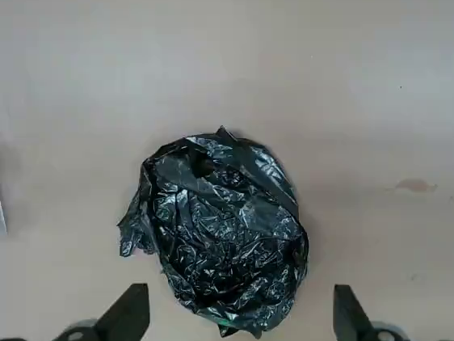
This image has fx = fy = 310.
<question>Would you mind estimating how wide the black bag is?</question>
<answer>14.6 in.</answer>
